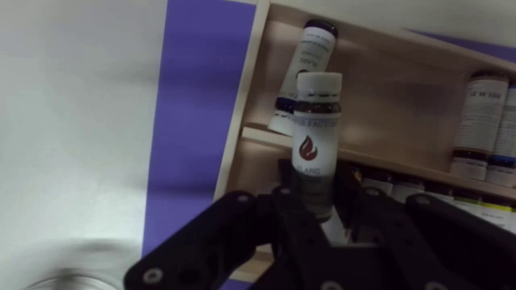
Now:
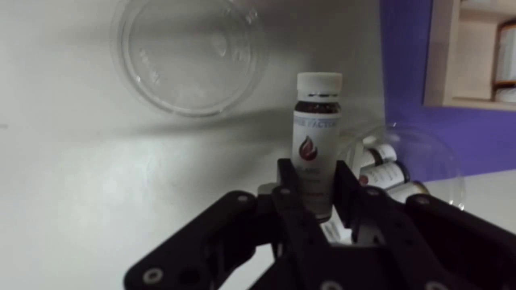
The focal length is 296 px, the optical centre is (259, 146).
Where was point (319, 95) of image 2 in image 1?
moved
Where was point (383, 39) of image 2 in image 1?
[154, 159]
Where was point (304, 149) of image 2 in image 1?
moved
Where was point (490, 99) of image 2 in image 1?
hidden
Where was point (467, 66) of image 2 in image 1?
hidden
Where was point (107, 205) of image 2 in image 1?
out of view
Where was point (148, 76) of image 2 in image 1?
out of view
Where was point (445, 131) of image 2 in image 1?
out of view
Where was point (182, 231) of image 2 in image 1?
on the gripper
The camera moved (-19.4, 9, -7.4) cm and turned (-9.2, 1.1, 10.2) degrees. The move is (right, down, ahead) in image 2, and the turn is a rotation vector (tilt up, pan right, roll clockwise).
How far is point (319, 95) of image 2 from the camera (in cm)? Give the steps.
Match in image 1: it moved, so can't triangulate
Depth by eye ≈ 14.8 cm
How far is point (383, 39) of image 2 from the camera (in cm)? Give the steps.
Match in image 1: (154, 159)
Lens distortion: small
Without the rotation = (154, 159) rotated by (9.2, -1.1, -10.2) degrees = (147, 131)
Shift in x = 147 - 383 = -236 px
Pixels from centre = 147 - 259 = -112 px
Depth = (focal length * move right - pixels from centre * move ahead) / shift = (296 * (-19.4) - (-112) * (-7.4)) / (-236) = (-5742.4 - 828.8) / (-236) = -6571.2 / (-236) = 27.8 cm
